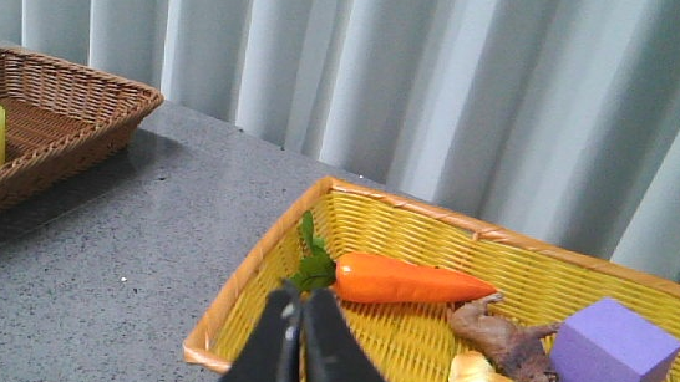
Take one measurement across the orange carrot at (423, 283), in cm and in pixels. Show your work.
Physical size: about 13.7 cm
Edge pixels: (335, 274), (494, 292)
Size in pixels = sqrt((494 - 335)^2 + (292 - 274)^2) = 160 px
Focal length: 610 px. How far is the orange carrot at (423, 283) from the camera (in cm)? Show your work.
Distance = focal length * physical size / size in pixels = 610 * 13.7 / 160 = 52.2 cm
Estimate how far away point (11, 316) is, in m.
0.44
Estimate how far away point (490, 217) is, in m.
0.76
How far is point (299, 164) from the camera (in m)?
0.76
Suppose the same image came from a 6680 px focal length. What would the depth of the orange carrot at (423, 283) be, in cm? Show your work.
Distance = focal length * physical size / size in pixels = 6680 * 13.7 / 160 = 572.0 cm
